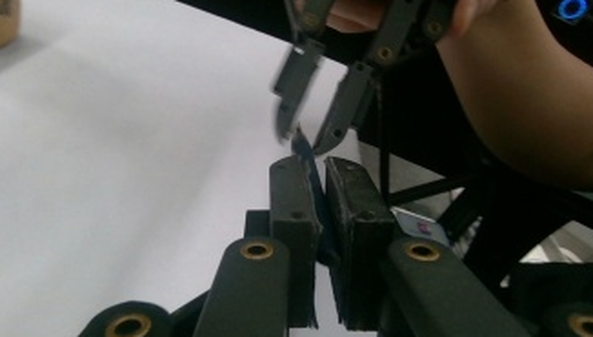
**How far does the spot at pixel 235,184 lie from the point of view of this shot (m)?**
0.263m

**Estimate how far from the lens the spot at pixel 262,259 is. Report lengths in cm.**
7.2cm

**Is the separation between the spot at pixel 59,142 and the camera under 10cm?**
no

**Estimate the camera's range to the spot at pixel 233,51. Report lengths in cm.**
42.4cm

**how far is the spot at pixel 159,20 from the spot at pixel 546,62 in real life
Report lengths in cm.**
35.5cm

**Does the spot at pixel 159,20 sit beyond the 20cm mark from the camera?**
yes

